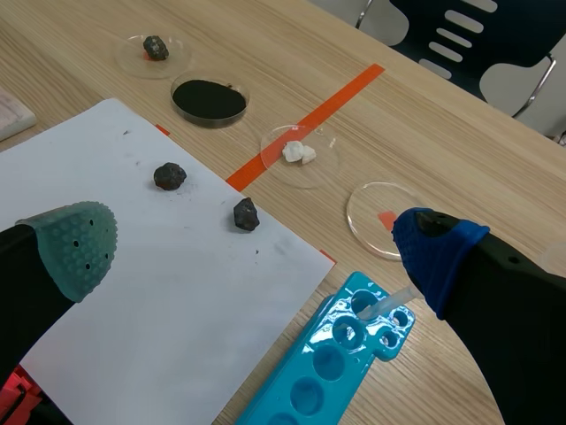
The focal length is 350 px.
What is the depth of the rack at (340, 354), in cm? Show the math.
Real span ≈ 4.3 cm
Edges: (292, 344), (355, 391)
Span in the image = sqrt((355 - 292)^2 + (391 - 344)^2) = 79 px
Depth = focal length * real span / span in the image = 350 * 4.3 / 79 = 19.1 cm
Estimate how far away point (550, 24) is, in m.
0.836
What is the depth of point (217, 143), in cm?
36.9
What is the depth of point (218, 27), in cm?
49.0
